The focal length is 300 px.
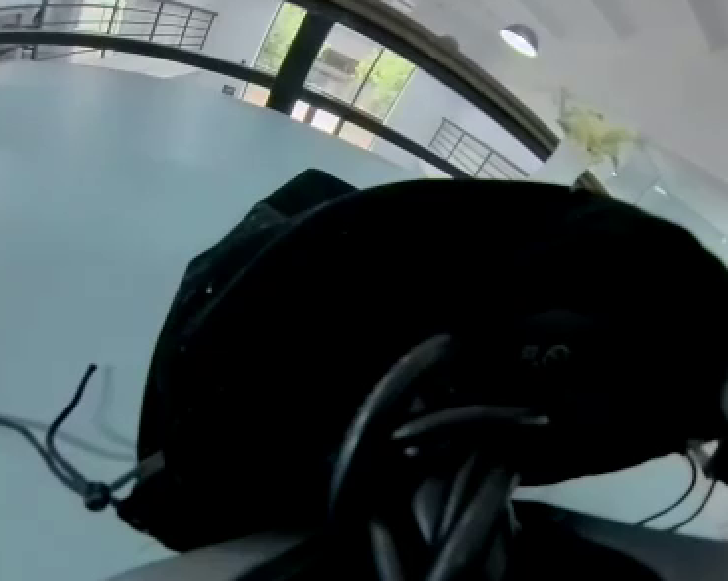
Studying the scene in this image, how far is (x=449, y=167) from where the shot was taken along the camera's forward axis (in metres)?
0.789

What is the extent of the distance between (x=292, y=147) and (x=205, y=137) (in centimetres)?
12.5

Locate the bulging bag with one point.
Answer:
[439, 288]

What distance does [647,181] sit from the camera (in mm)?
3394

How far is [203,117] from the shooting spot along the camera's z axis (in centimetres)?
39.2

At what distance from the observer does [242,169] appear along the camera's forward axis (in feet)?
1.008

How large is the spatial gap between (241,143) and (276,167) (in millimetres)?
67

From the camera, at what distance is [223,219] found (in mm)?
225

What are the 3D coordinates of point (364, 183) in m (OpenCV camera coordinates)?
(-0.003, -0.152, 0.432)

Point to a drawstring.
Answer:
[96, 496]

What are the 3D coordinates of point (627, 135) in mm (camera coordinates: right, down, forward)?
(462, -323, 418)

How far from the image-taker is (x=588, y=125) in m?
0.449

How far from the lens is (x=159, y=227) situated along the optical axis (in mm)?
190

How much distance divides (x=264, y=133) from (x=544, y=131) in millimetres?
678

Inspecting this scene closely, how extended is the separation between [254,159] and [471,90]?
1.814ft

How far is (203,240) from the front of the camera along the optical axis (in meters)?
0.197
